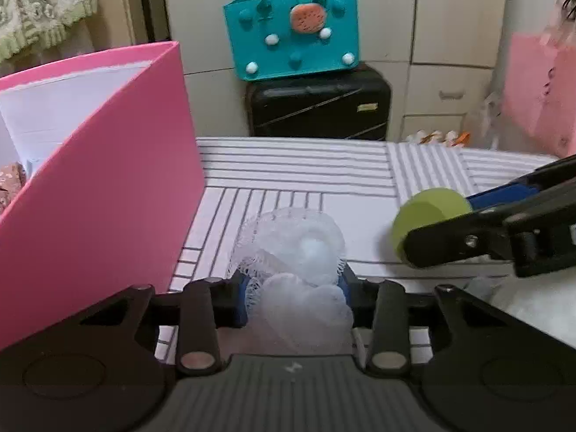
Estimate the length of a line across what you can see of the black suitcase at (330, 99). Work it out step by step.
Actual span ≈ 33.9 cm
Edge pixels: (245, 97), (390, 102)
Span in pixels = √((390 − 245)² + (102 − 97)²) = 145 px
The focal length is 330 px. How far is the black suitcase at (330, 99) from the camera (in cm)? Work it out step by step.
Distance = focal length × actual span ÷ span in pixels = 330 × 33.9 ÷ 145 = 77.2 cm
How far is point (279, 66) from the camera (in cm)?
70.2
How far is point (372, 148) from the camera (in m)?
0.271
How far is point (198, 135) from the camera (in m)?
0.972
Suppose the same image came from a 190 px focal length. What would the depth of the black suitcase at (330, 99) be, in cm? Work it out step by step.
Distance = focal length × actual span ÷ span in pixels = 190 × 33.9 ÷ 145 = 44.4 cm
